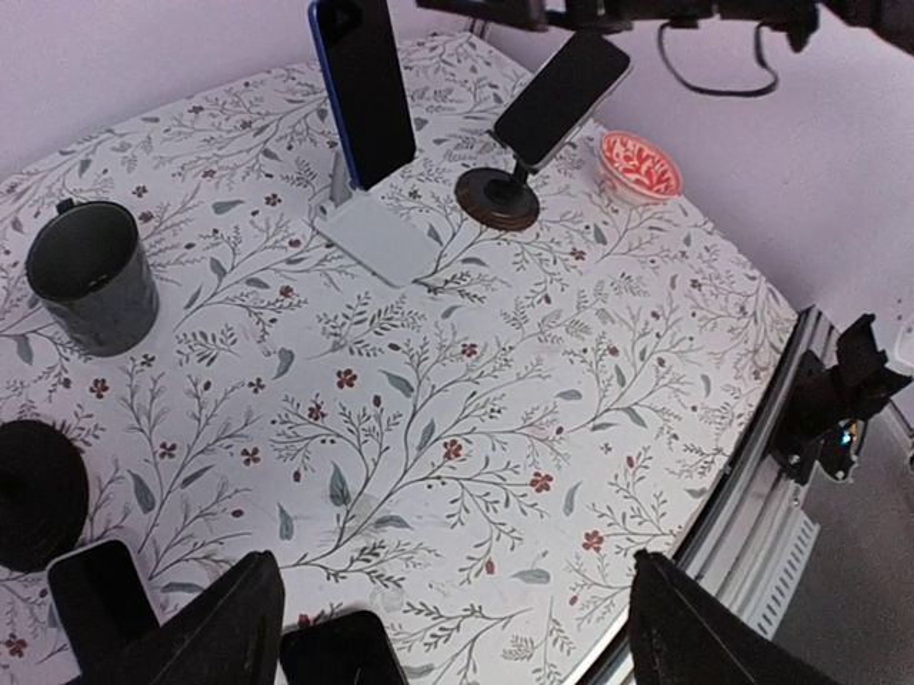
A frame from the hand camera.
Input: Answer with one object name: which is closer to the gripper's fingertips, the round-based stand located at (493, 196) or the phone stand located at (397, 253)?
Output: the phone stand
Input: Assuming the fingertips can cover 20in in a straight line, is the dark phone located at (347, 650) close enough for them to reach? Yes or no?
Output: yes
